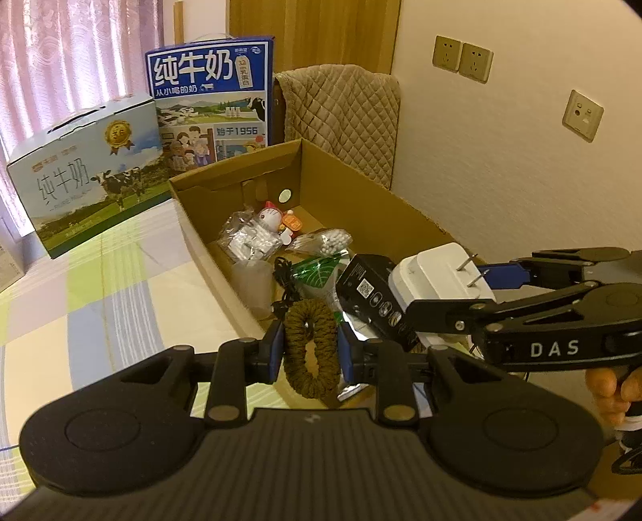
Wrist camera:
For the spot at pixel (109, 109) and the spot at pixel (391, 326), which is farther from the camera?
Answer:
spot at pixel (109, 109)
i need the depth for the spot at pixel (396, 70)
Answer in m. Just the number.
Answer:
0.751
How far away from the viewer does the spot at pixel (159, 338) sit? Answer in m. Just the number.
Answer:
0.328
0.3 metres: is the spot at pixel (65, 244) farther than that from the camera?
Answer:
Yep
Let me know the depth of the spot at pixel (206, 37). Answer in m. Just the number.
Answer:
0.550
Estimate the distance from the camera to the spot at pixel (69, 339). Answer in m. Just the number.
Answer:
0.300
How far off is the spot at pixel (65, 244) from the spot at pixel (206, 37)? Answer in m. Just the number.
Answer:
0.561
